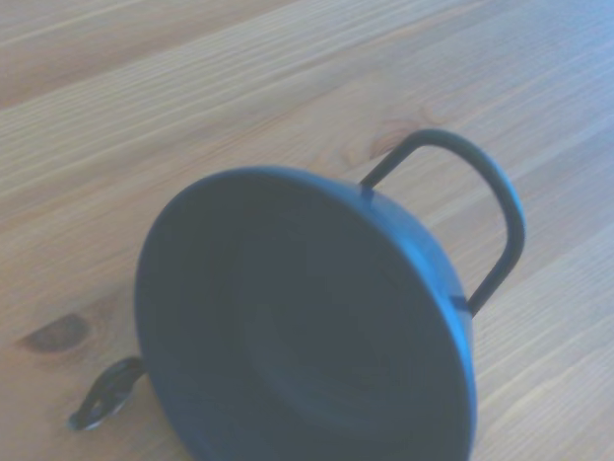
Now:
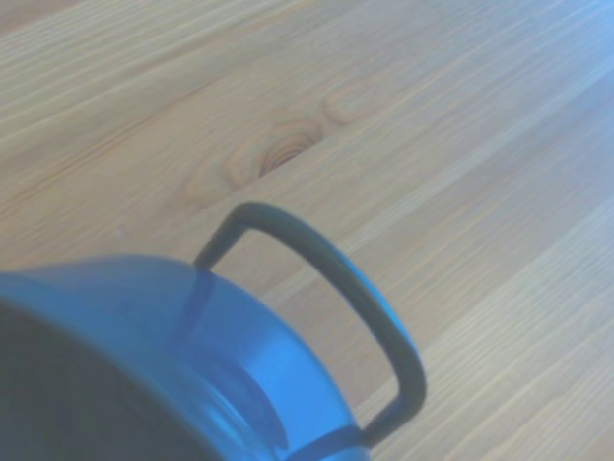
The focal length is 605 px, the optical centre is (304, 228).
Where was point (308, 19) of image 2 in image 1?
[412, 43]
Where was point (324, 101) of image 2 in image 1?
[422, 106]
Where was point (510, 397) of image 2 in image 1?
[561, 342]
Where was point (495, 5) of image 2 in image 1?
[563, 40]
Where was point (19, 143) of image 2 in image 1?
[197, 122]
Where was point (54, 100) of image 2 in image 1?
[222, 92]
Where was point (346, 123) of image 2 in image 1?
[439, 124]
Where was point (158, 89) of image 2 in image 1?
[296, 89]
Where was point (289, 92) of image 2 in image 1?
[395, 97]
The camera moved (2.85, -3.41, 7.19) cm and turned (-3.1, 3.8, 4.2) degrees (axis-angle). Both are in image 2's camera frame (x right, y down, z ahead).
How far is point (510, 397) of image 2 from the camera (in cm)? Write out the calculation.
In image 1: (561, 342)
Lens distortion: small
Without the rotation = (561, 342) rotated by (3.1, -3.8, -4.2) degrees = (519, 289)
Parallax in y = 289 - 397 = -108 px
Pixels from centre = 289 - 228 = 61 px
Depth = (focal length * move down - pixels from centre * move ahead) / parallax = (605 * (-3.41) - 61 * 7.19) / (-108) = (-2063.05 - 438.59) / (-108) = -2501.64 / (-108) = 23.2 cm
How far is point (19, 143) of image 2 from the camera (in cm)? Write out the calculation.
In image 1: (197, 122)
Lens distortion: small
Without the rotation = (197, 122) rotated by (3.1, -3.8, -4.2) degrees = (145, 96)
Parallax in x = 145 - 19 = 126 px
Pixels from centre = 145 - 304 = -159 px
Depth = (focal length * move right - pixels from centre * move ahead) / parallax = (605 * 2.85 - (-159) * 7.19) / 126 = (1724.25 - (-1143.21)) / 126 = 2867.46 / 126 = 22.8 cm
